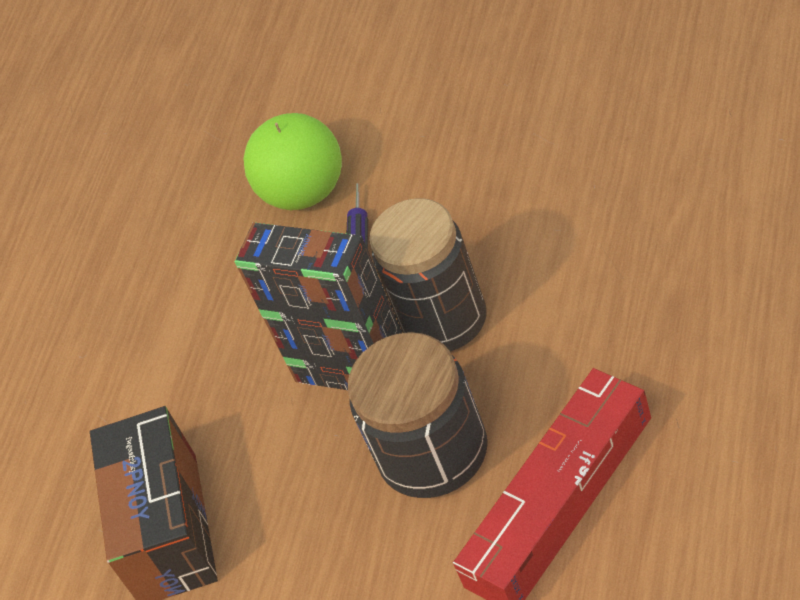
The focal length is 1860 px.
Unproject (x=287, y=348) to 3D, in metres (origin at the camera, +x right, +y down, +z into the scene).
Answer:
(-0.089, 0.038, 1.468)

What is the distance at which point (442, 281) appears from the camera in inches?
55.87

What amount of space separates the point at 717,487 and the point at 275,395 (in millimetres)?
369

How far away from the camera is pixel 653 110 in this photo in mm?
1592

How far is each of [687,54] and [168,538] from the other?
62.9 centimetres

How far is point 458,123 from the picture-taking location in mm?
1639

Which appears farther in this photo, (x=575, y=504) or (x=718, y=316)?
(x=718, y=316)

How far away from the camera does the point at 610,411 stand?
137.1 cm

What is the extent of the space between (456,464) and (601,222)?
0.882 ft

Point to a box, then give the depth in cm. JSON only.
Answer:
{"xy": [553, 489], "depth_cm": 134.3}

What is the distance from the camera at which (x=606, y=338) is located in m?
1.461

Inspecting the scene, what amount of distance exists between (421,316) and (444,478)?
0.135 metres

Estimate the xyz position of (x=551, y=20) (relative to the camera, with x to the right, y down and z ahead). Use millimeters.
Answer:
(137, -253, 1688)

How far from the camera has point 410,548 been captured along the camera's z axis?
1.389 m

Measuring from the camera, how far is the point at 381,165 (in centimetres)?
163.1

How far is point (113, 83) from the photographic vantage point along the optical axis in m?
1.782

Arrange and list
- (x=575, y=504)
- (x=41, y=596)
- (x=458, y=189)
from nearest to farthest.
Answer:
(x=575, y=504) → (x=41, y=596) → (x=458, y=189)

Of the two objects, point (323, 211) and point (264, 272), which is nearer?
point (264, 272)
